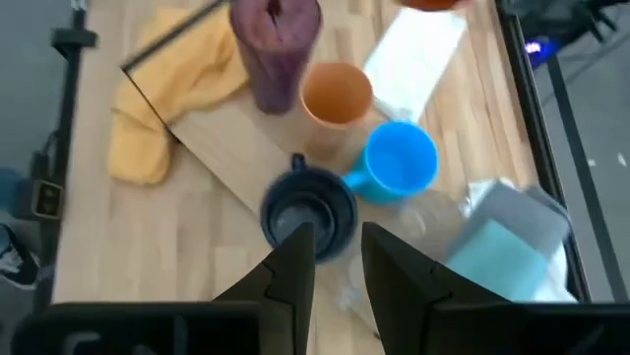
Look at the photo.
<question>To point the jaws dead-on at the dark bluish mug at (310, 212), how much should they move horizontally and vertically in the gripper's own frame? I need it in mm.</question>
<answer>15 millimetres to the left, 136 millimetres down</answer>
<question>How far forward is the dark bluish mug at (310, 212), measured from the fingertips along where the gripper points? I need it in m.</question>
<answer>0.292 metres</answer>
